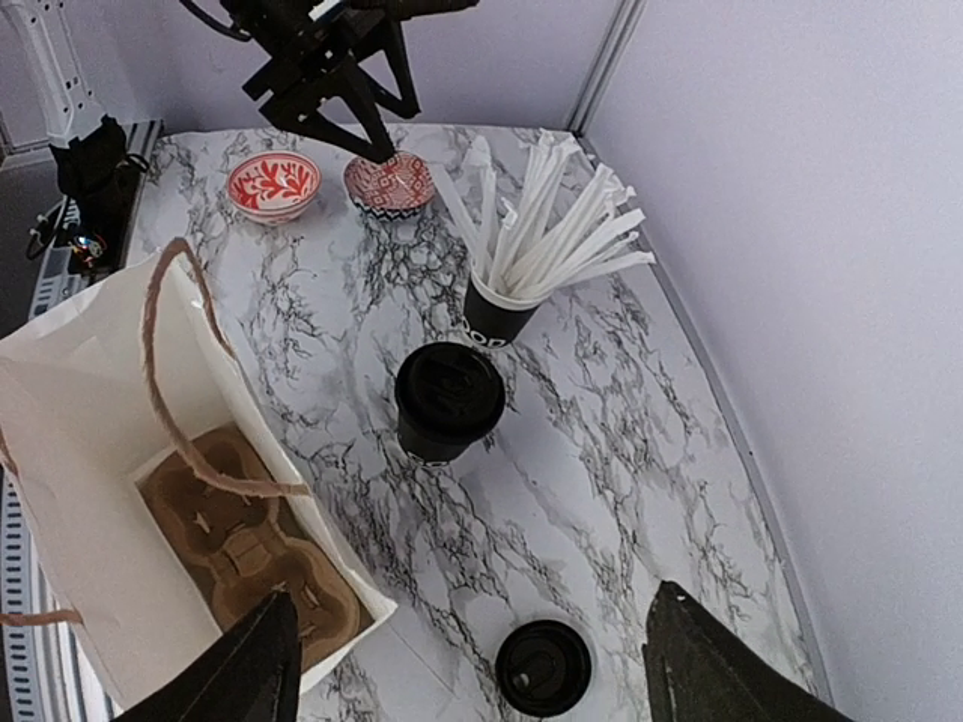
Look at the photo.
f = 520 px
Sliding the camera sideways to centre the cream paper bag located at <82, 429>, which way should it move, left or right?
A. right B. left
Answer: B
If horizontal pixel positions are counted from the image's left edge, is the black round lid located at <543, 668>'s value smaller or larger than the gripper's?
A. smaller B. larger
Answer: B
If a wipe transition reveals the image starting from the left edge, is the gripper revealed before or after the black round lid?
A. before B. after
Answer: A
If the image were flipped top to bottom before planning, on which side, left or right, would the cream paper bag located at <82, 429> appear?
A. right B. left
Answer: B
